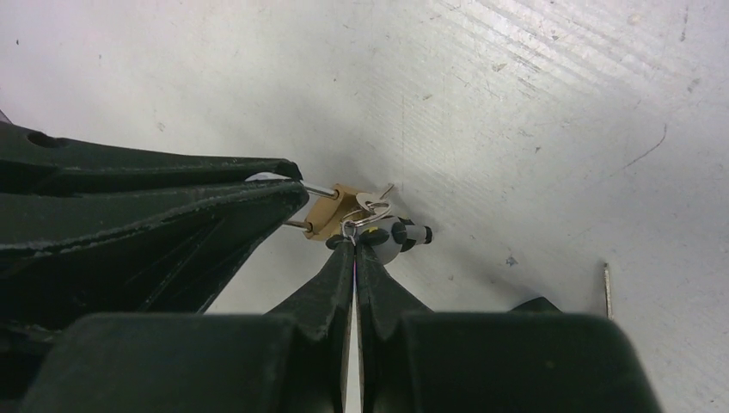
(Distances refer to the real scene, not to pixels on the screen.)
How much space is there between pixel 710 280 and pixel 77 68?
0.438 m

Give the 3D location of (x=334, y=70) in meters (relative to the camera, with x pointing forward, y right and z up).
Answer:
(0.196, -0.014, 0.071)

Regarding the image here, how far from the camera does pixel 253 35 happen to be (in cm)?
21.7

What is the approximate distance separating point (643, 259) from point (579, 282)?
0.083 feet

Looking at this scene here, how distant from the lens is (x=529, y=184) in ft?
0.531

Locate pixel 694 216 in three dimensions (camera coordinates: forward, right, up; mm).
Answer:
(137, 123, -4)

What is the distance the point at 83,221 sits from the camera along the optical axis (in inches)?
3.73

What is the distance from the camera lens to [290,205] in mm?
144

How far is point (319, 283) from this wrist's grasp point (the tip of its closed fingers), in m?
0.051

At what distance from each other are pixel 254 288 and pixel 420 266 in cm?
13.0

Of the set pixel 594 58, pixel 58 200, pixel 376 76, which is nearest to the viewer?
pixel 58 200

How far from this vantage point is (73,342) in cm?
3.2

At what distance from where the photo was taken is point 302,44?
0.664ft

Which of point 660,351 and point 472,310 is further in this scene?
point 472,310

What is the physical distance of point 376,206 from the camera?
167 mm

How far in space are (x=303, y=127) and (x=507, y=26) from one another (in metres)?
0.115

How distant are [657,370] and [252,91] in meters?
0.245

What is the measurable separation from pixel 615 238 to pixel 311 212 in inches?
4.99

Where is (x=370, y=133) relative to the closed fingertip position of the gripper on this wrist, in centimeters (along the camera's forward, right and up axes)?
(4.5, 0.7, 5.6)

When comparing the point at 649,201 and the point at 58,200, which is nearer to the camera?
the point at 58,200

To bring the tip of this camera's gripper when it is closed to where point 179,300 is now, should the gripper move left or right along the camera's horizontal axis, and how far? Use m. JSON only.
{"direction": "left", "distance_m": 0.064}

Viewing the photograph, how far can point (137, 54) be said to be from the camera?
0.895 ft

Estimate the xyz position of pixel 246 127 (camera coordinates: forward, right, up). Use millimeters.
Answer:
(236, -73, 49)

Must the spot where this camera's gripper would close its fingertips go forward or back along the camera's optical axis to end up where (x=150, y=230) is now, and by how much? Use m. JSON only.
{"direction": "back", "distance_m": 0.042}

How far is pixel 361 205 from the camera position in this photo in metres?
0.166

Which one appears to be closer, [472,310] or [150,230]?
[150,230]

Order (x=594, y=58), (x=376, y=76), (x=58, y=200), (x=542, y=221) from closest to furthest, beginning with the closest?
(x=58, y=200)
(x=594, y=58)
(x=542, y=221)
(x=376, y=76)
